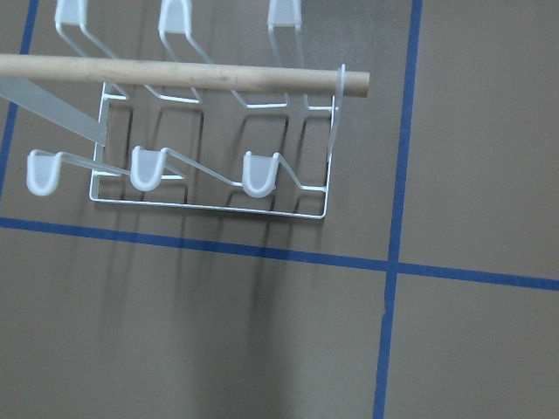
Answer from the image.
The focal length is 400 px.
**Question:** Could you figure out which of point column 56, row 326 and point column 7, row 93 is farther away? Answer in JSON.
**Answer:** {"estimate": "point column 56, row 326"}

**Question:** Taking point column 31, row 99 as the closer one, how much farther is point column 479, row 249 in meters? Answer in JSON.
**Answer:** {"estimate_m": 0.081}

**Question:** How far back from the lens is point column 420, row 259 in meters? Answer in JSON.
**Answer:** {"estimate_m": 0.375}

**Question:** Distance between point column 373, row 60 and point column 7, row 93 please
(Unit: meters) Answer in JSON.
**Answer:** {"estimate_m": 0.310}

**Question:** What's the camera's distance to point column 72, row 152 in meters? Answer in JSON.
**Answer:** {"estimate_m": 0.407}

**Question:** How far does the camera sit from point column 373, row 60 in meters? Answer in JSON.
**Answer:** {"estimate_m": 0.397}

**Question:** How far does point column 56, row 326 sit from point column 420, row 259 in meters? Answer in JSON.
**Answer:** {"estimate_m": 0.354}

